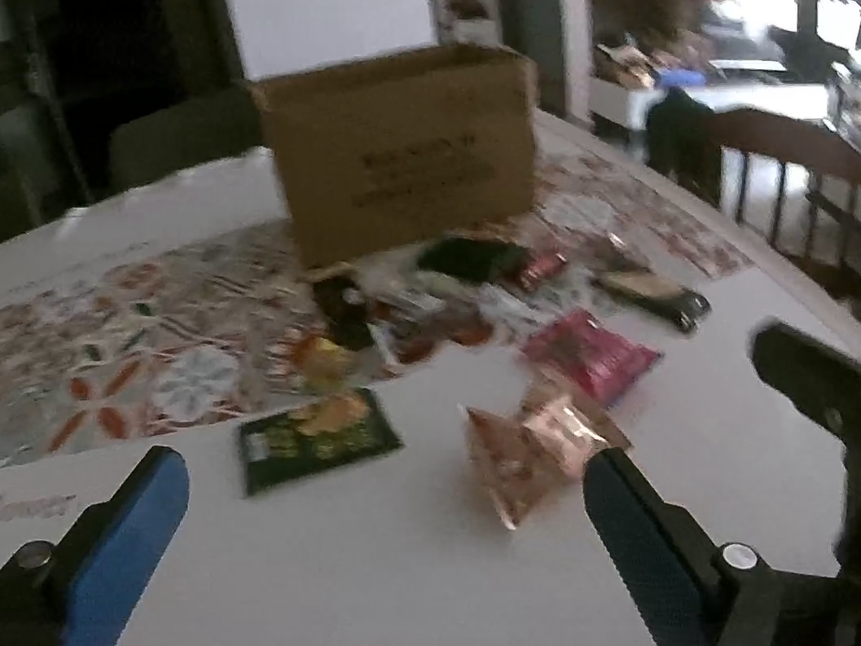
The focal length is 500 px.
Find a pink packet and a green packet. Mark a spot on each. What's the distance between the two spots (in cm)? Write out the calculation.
Pink packet: at (590, 358), depth ~ 27.8 cm
Green packet: at (318, 439), depth ~ 27.8 cm
Gap across the image ~ 16.7 cm
Depth gap = 27.8 - 27.8 = 0.0 cm
Total distance = sqrt(gap across the image**2 + depth gap**2) = sqrt(16.7**2 + 0.0**2) = 16.7 cm
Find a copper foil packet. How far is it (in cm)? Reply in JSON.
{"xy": [533, 451], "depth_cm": 22.4}
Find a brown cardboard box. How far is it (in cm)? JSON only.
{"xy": [407, 158], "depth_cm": 40.1}
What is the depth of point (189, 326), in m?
0.409
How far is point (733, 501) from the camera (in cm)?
20.4
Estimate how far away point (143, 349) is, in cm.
39.3
